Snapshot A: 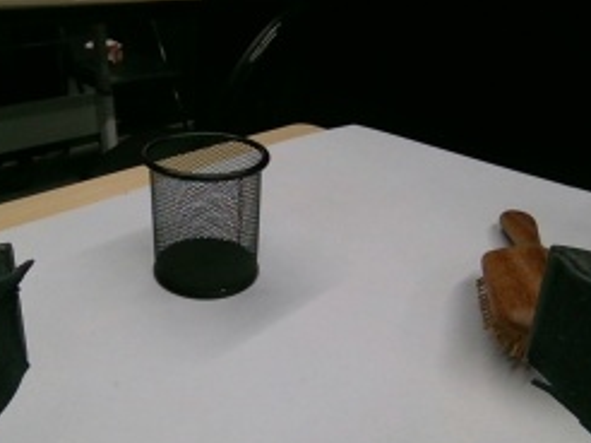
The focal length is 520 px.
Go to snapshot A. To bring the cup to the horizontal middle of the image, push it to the right.
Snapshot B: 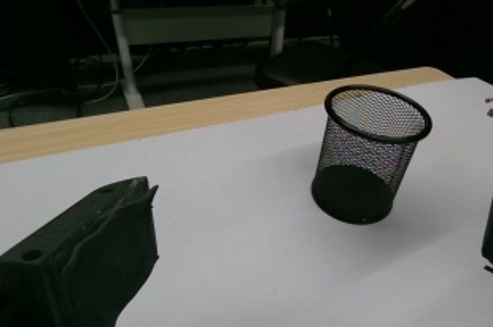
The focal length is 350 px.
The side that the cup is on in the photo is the right.
